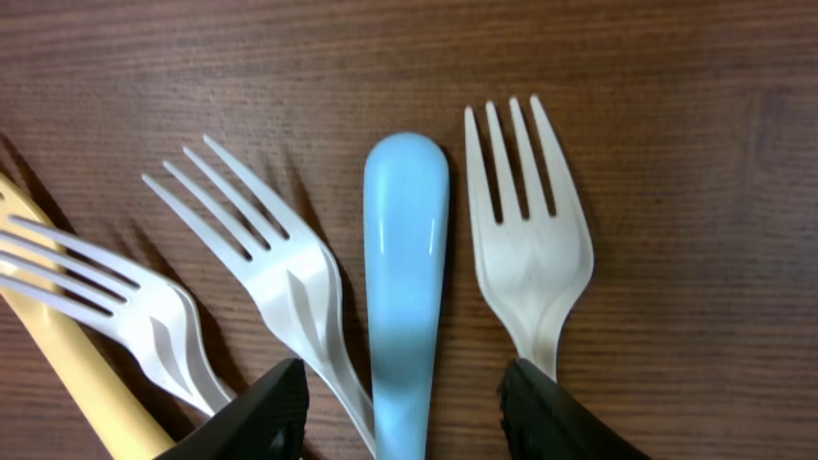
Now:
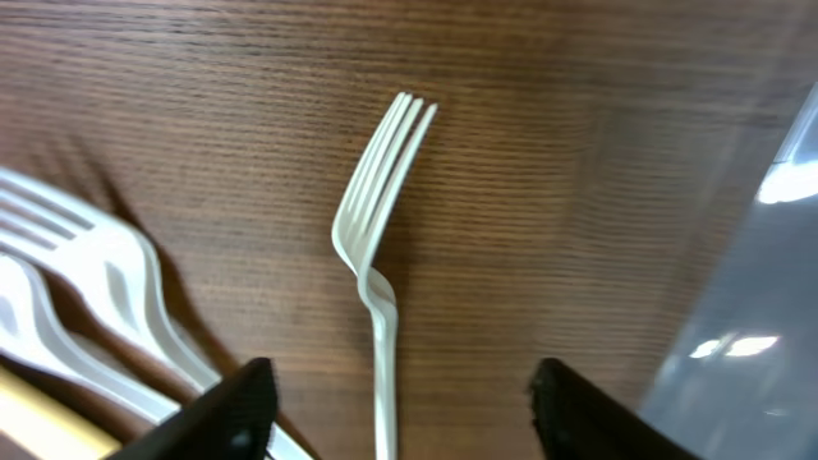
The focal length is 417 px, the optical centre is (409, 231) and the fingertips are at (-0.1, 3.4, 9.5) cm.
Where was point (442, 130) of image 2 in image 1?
[586, 131]
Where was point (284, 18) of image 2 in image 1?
[434, 45]
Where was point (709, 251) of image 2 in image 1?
out of view
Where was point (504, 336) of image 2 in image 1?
[682, 369]
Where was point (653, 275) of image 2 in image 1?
out of view
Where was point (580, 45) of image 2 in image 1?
[717, 33]
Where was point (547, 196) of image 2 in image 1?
[708, 190]
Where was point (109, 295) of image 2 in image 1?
[293, 308]
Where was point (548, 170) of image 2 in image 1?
[705, 162]
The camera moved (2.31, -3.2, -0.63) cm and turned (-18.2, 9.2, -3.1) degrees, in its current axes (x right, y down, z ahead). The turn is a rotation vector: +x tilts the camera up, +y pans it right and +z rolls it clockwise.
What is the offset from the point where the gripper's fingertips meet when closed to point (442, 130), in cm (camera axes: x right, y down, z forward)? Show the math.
In image 1: (586, 131)
Lens distortion: small
With the camera's turn undone = (586, 131) rotated by (18.2, -9.2, 3.1) degrees = (538, -6)
Parallax in y = -6 − 130 = -136 px
Pixels from centre = -6 − 231 = -237 px
Depth = (focal length × move down − pixels from centre × move ahead) ÷ parallax = (417 × (-3.2) − (-237) × (-0.63)) ÷ (-136) = (-1334.4 − 149.31) ÷ (-136) = -1483.71 ÷ (-136) = 10.9 cm
Right of the camera = (x − centre x) × depth ÷ focal length = (442 − 409) × 10.9 ÷ 417 = 0.9 cm
Down from the camera = (y − centre y) × depth ÷ focal length = (130 − 231) × 10.9 ÷ 417 = -2.6 cm
Offset = (right, down, depth) − fingertips = (0.9, -2.6, 10.9) − (-0.1, 3.4, 9.5) = (1.0, -6.0, 1.4) cm
Would closing now pinch that exact spot? no
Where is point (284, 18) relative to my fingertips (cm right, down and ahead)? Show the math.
In image 1: (434, 45)
Lens distortion: small
With the camera's turn undone = (434, 45) rotated by (18.2, -9.2, 3.1) degrees = (381, -148)
Parallax in y = -148 − 18 = -166 px
Pixels from centre = -148 − 231 = -379 px
Depth = (focal length × move down − pixels from centre × move ahead) ÷ parallax = (417 × (-3.2) − (-379) × (-0.63)) ÷ (-166) = (-1334.4 − 238.77) ÷ (-166) = -1573.17 ÷ (-166) = 9.5 cm
Right of the camera = (x − centre x) × depth ÷ focal length = (284 − 409) × 9.5 ÷ 417 = -2.8 cm
Down from the camera = (y − centre y) × depth ÷ focal length = (18 − 231) × 9.5 ÷ 417 = -4.9 cm
Offset = (right, down, depth) − fingertips = (-2.8, -4.9, 9.5) − (-0.1, 3.4, 9.5) = (-2.7, -8.3, 0.0) cm
Would closing now pinch that exact spot? no
